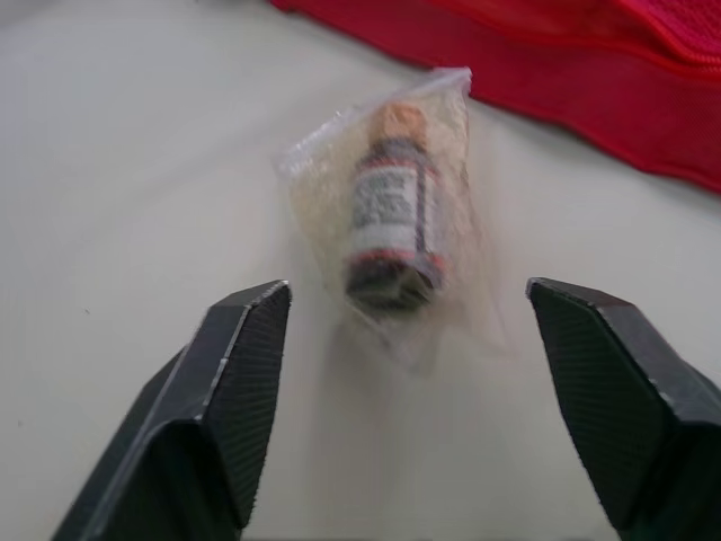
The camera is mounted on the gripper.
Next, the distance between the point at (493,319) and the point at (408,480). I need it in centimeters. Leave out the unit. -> 4.6
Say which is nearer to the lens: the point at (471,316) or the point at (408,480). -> point at (408,480)
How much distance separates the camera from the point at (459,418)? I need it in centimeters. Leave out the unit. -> 10.4
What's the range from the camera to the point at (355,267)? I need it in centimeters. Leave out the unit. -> 11.0
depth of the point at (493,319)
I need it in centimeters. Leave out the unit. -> 11.7
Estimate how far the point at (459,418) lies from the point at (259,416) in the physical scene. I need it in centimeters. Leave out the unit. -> 5.1
